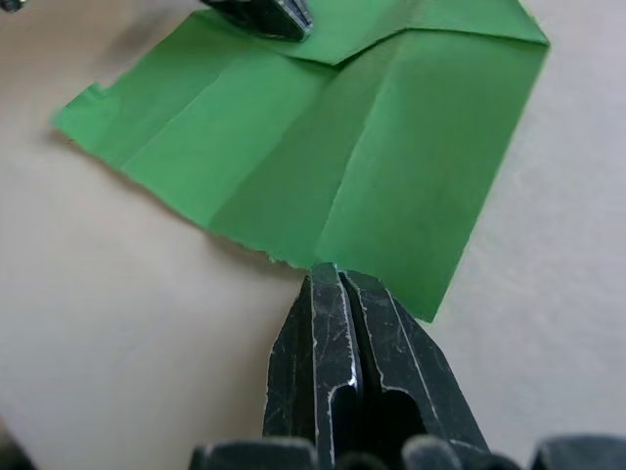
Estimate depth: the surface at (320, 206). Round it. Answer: 0.11 meters.
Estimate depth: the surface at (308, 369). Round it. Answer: 0.06 meters.
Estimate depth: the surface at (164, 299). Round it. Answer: 0.12 meters.
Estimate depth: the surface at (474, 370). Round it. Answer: 0.10 meters.
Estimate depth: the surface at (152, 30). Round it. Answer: 0.17 meters.
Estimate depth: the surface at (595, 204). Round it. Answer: 0.11 meters.
